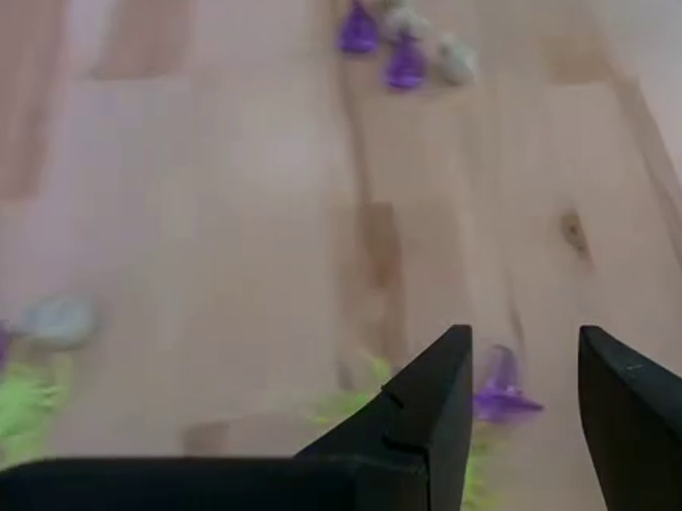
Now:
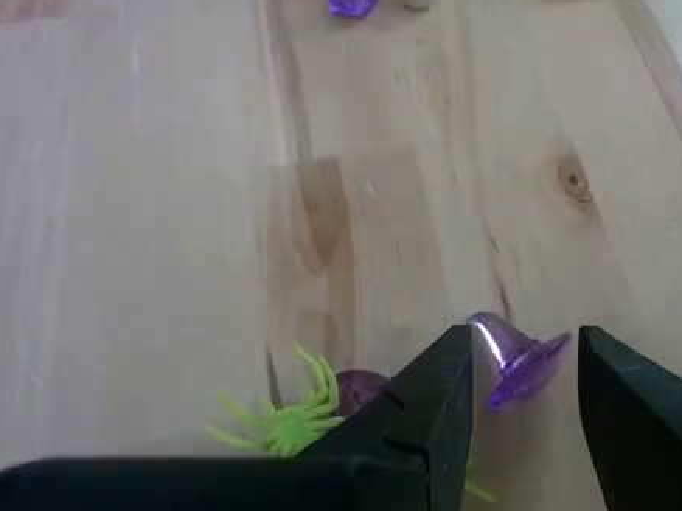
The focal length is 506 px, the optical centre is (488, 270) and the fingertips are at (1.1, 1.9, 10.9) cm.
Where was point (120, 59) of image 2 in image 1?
[221, 112]
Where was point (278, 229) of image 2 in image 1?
[345, 259]
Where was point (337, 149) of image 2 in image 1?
[391, 196]
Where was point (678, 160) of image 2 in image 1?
[654, 218]
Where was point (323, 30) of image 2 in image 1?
[381, 97]
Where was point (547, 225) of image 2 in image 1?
[551, 267]
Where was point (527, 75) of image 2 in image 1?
[540, 142]
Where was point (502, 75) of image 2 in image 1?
[521, 141]
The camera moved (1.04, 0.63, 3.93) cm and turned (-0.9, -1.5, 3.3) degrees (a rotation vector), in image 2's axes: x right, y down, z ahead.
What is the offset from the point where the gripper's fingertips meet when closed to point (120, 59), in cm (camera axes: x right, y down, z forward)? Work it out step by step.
Match in image 1: (221, 112)
Lens distortion: small
Corrected for the turn = (221, 112) rotated by (0.9, 1.5, -3.3) degrees = (228, 121)
Shift in x = 228 - 120 = 108 px
Pixels from centre = 228 - 488 = -260 px
Depth = (focal length * move right - pixels from centre * move ahead) / shift = (506 * 1.04 - (-260) * 3.93) / 108 = (526.24 - (-1021.8)) / 108 = 1548.04 / 108 = 14.3 cm
Right of the camera ~ -10.5 cm
Down from the camera ~ -6.1 cm
Offset = (right, down, depth) - fingertips = (-10.5, -6.1, 14.3) - (1.1, 1.9, 10.9) = (-11.6, -8.0, 3.4) cm
Between the fingers? no
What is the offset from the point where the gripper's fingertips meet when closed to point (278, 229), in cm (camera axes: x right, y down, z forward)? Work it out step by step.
Match in image 1: (345, 259)
Lens distortion: small
Corrected for the turn = (345, 259) rotated by (0.9, 1.5, -3.3) degrees = (359, 259)
Shift in x = 359 - 278 = 81 px
Pixels from centre = 359 - 488 = -129 px
Depth = (focal length * move right - pixels from centre * move ahead) / shift = (506 * 1.04 - (-129) * 3.93) / 81 = (526.24 - (-506.97)) / 81 = 1033.21 / 81 = 12.8 cm
Right of the camera = (x - centre x) * depth / focal length = (278 - 488) * 12.8 / 506 = -5.3 cm
Down from the camera = (y - centre y) * depth / focal length = (229 - 270) * 12.8 / 506 = -1.0 cm
Offset = (right, down, depth) - fingertips = (-5.3, -1.0, 12.8) - (1.1, 1.9, 10.9) = (-6.4, -2.9, 1.9) cm
Between the fingers? no
